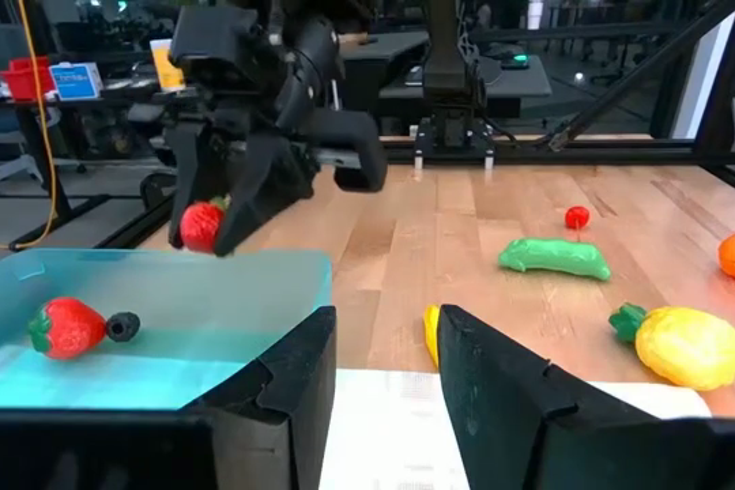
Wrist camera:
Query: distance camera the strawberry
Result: Roughly 26.4 cm
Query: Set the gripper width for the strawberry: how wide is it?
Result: Roughly 2.4 cm
